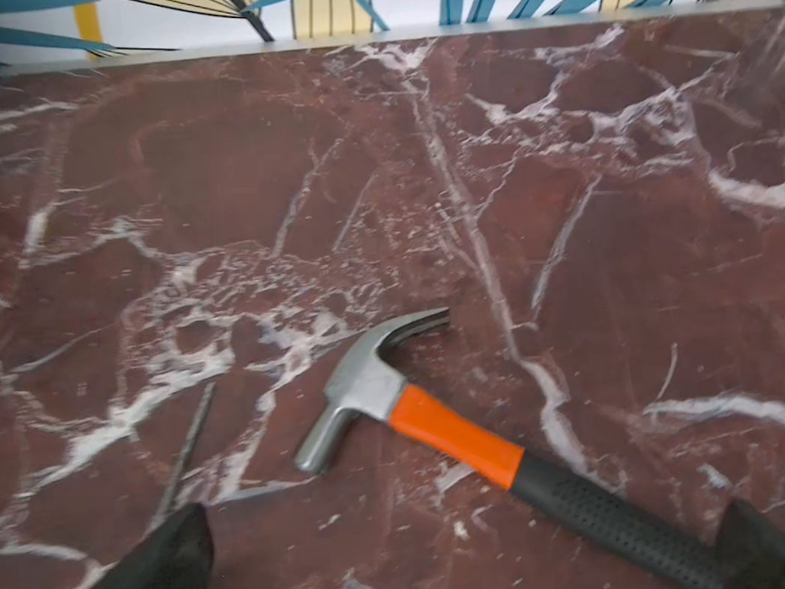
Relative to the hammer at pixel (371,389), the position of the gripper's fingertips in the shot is lower.
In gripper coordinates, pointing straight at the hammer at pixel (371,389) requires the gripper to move down.
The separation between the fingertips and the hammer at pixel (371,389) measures 18.8 centimetres.
